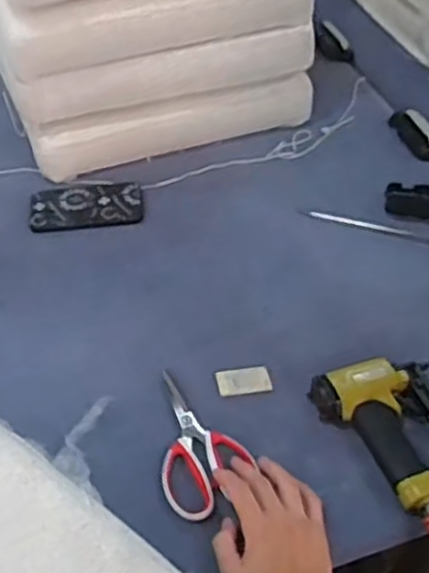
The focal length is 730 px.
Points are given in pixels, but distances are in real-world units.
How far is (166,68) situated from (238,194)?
21.0cm

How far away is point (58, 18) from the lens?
96.3cm

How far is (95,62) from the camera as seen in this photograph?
1.021 meters

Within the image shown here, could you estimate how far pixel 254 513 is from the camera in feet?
2.363

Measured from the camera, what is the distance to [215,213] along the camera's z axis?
110.4cm

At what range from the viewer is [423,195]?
43.84 inches

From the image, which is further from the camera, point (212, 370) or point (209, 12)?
point (209, 12)

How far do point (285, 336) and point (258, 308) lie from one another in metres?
0.058

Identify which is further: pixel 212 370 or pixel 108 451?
pixel 212 370

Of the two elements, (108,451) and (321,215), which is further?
(321,215)

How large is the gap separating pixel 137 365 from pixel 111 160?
15.35 inches

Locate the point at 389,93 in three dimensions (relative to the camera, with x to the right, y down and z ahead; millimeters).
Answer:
(292, -324, 1315)

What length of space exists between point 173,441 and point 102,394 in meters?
0.108

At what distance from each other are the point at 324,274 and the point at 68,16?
1.572 feet

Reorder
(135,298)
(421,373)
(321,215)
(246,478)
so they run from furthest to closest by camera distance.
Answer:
1. (321,215)
2. (135,298)
3. (421,373)
4. (246,478)

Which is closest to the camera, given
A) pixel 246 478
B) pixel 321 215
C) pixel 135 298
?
pixel 246 478

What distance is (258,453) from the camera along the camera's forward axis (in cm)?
80.7

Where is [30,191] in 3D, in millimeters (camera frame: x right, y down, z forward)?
(-282, -144, 1104)

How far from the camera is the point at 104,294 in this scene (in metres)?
0.978

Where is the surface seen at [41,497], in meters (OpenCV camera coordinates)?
(-0.165, 0.202, 0.670)

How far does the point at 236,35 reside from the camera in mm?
1083

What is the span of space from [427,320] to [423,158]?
1.038 ft

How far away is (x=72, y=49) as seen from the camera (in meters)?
0.995
